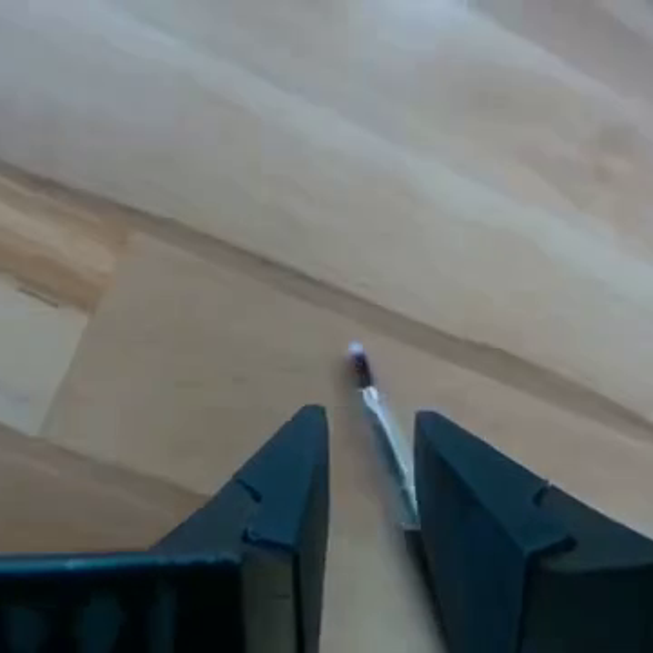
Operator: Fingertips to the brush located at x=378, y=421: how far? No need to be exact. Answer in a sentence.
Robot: The straight-line distance between the gripper tips and the brush located at x=378, y=421 is 12 mm.
